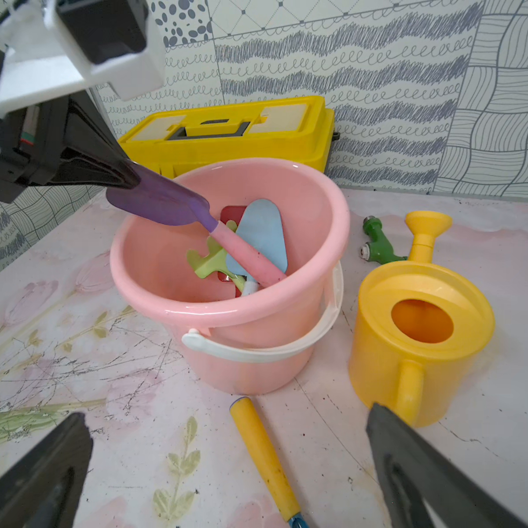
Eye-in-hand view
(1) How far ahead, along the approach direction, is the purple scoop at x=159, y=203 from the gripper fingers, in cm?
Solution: It's 20.1 cm.
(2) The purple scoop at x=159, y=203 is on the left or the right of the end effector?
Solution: Should be left.
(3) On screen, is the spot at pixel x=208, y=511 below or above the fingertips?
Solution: The spot at pixel x=208, y=511 appears below the fingertips in the photo.
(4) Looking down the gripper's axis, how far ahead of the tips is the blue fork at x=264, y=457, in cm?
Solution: Close to 10.6 cm.
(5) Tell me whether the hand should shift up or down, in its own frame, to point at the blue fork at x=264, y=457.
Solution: In the tool frame, the vertical direction toward the blue fork at x=264, y=457 is down.
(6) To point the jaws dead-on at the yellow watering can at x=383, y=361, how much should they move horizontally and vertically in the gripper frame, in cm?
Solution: It's 12.8 cm to the right and 9.1 cm down in the gripper's frame.
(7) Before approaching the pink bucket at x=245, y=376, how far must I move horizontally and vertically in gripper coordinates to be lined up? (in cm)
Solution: To center the pink bucket at x=245, y=376 on the tool axis, the gripper moves 1.9 cm to the right and 14.4 cm down.
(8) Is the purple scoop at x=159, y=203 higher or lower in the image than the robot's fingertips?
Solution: In the image, the purple scoop at x=159, y=203 appears higher than the robot's fingertips.
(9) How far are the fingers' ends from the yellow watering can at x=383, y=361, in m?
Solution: I estimate 0.198 m.
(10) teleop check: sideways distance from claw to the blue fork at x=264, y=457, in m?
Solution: Probably 0.035 m to the right.
